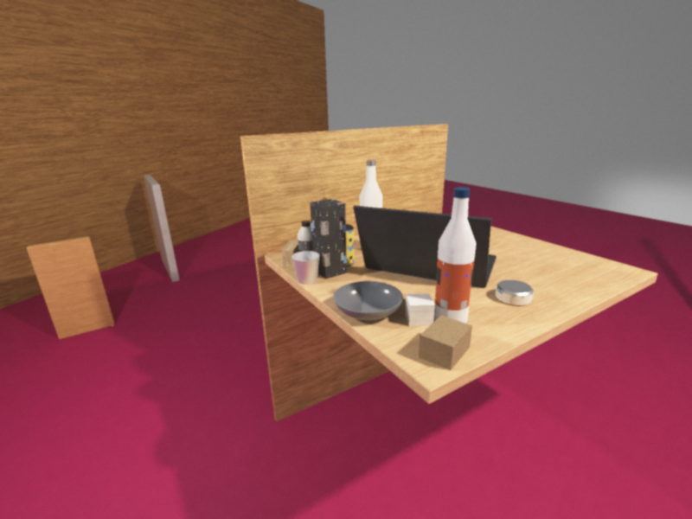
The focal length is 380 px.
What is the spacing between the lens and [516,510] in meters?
1.243

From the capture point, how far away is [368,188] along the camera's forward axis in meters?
1.229

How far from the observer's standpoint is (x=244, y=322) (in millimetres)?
2387

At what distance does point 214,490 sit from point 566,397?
151.2 centimetres

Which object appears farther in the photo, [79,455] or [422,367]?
[79,455]

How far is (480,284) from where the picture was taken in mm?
1017

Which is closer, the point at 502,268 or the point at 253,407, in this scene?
the point at 502,268

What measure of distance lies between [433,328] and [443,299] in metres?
0.110

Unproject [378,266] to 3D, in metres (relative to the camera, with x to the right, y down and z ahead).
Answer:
(0.097, 0.022, 1.140)

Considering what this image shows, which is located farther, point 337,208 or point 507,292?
point 337,208

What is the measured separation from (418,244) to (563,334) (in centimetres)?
163.6

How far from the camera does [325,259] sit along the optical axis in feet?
3.538

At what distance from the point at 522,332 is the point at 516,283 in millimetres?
183

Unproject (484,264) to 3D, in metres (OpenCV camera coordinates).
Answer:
(0.353, 0.012, 0.967)

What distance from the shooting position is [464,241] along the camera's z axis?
2.569ft

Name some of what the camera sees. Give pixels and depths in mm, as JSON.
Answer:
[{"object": "can", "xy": [514, 292], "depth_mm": 920}, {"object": "box", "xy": [445, 342], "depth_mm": 704}, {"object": "bowl", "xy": [368, 299], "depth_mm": 965}, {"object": "bottle", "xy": [455, 262], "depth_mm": 796}]

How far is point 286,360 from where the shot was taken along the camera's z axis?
1550 millimetres

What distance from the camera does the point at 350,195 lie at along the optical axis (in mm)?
1472
